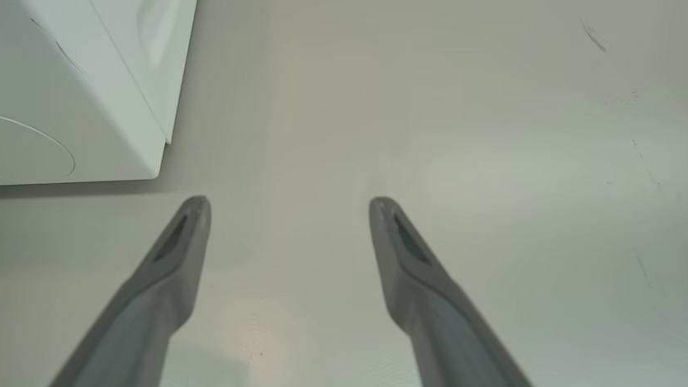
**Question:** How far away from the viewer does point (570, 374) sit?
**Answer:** 340 mm

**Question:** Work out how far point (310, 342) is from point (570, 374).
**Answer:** 201 mm

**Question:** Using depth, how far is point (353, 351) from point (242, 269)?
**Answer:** 117 mm

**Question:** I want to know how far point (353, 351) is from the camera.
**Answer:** 333 mm

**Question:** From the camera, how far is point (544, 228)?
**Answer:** 402 mm

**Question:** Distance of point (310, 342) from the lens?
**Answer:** 333 mm

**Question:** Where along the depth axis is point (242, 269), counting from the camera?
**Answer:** 358 mm

